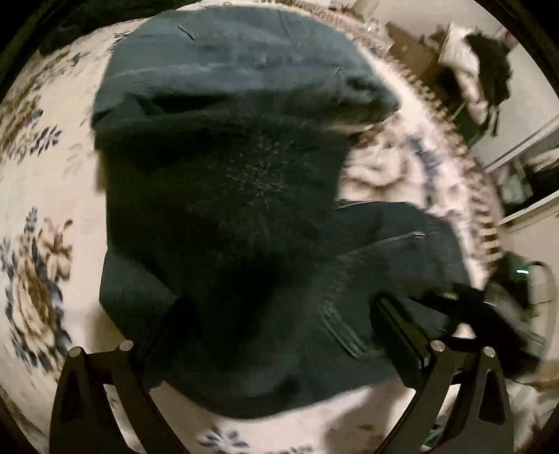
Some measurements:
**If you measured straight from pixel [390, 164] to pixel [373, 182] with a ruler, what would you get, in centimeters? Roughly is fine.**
6 centimeters

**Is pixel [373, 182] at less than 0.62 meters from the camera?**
yes

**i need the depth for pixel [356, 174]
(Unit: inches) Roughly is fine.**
10 inches

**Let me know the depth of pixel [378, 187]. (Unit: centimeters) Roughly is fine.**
25 centimeters

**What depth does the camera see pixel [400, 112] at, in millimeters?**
318 millimeters

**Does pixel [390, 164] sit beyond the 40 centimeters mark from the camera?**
no

